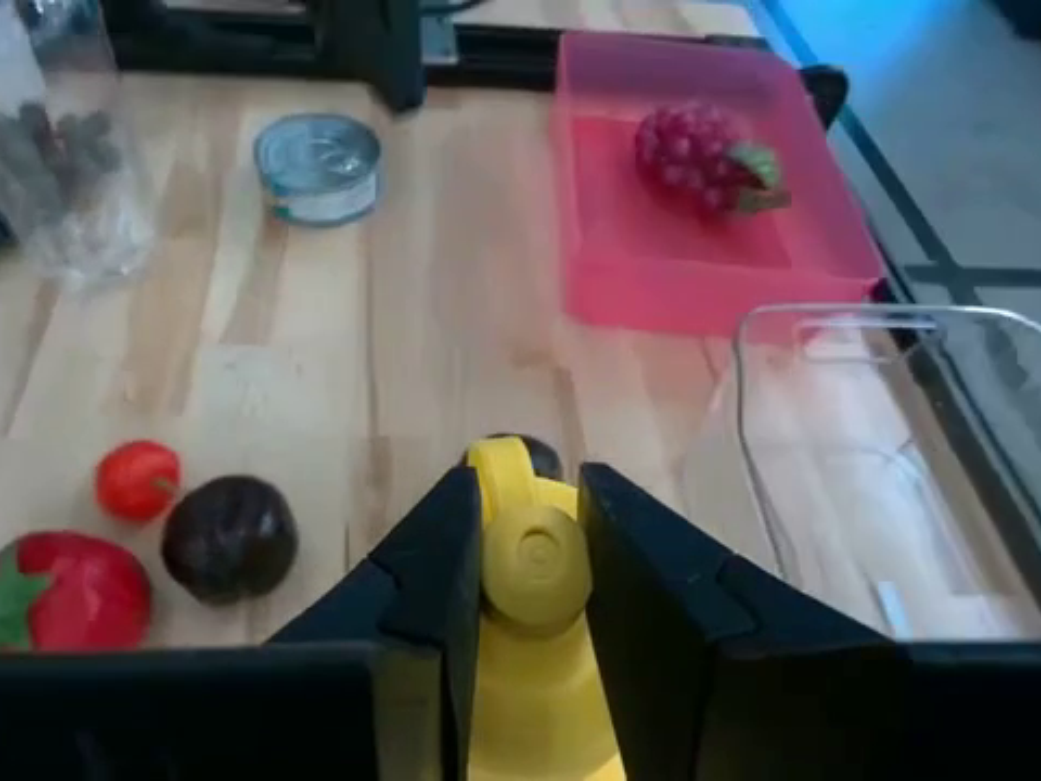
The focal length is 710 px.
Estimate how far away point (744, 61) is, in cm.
55.6
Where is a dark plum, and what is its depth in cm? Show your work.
Position in the image: (230, 534)
Opposite edges: (184, 587), (279, 492)
Size in the image = √((279 − 184)² + (587 − 492)²) = 134 px
True size ≈ 5.4 cm
Distance from the camera = focal length × true size ÷ size in the image = 710 × 5.4 ÷ 134 = 28.6 cm
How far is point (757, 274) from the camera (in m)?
0.405
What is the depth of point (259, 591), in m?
0.305
